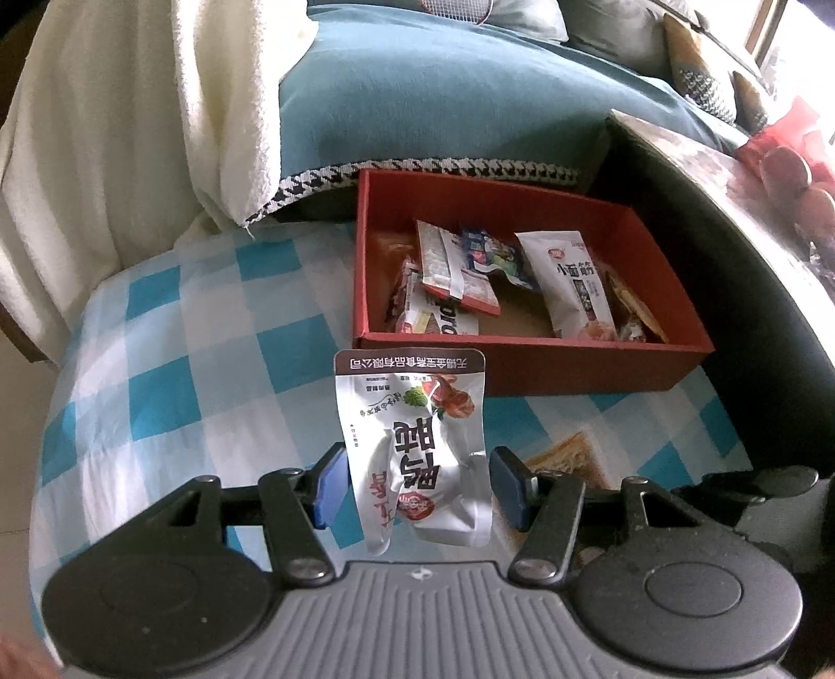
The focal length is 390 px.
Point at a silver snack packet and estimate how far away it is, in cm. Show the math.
Location: (418, 449)
Endpoints: (408, 347), (418, 536)
Span in pixels = √((418 - 408)² + (536 - 347)²) = 189 px
Real span ≈ 8.0 cm
Distance = focal length × real span / span in pixels = 390 × 8.0 / 189 = 16.5 cm
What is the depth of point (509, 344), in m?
0.226
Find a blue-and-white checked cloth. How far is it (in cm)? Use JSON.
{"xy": [182, 376], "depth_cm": 24.6}
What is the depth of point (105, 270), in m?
0.293
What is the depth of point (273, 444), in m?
0.238
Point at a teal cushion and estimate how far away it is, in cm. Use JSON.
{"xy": [444, 105], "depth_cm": 28.9}
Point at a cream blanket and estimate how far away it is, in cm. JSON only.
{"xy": [130, 131], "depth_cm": 20.1}
